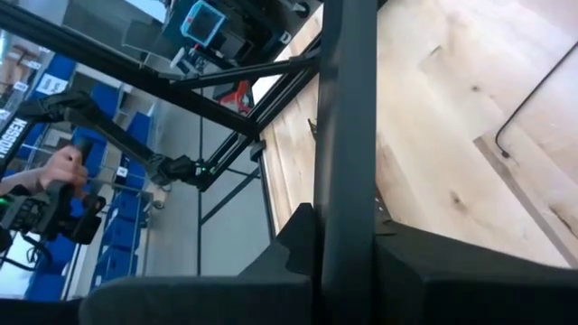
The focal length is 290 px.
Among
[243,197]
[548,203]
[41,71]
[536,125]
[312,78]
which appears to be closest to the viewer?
[548,203]

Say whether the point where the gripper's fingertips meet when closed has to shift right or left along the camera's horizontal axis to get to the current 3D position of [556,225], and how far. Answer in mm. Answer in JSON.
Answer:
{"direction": "right", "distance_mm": 236}

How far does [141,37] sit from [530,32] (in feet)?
10.258

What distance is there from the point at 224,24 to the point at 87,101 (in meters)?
2.012

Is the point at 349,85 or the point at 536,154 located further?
the point at 536,154

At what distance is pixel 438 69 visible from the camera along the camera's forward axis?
1.345 ft

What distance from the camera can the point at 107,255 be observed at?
119.87 inches

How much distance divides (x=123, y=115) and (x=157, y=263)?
240.8cm

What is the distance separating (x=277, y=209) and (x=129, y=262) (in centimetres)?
320.7

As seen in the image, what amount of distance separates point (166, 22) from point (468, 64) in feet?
8.082

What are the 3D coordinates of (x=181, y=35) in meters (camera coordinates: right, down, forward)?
(-0.878, -1.048, 2.357)

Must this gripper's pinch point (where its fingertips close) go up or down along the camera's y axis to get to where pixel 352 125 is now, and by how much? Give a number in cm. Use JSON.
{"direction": "up", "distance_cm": 2.8}

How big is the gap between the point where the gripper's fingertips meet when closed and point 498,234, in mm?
283

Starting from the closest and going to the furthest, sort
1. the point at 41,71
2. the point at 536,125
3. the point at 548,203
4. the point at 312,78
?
the point at 548,203 → the point at 536,125 → the point at 312,78 → the point at 41,71

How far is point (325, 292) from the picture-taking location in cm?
6.7

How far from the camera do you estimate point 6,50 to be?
3355mm

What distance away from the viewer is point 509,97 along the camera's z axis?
329mm

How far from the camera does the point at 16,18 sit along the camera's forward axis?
448 millimetres

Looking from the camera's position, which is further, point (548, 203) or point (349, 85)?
point (548, 203)

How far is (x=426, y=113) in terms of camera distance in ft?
1.318

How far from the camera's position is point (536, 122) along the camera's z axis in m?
0.303

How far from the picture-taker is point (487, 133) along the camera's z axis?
1.101 ft

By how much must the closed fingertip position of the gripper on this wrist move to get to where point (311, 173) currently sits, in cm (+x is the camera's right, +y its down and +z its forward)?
(2.8, -0.1, 43.3)

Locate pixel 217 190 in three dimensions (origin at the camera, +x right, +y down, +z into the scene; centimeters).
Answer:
(-65.3, 23.7, 261.7)

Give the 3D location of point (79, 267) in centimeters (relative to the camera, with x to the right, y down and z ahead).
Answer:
(-224.0, 109.9, 307.7)
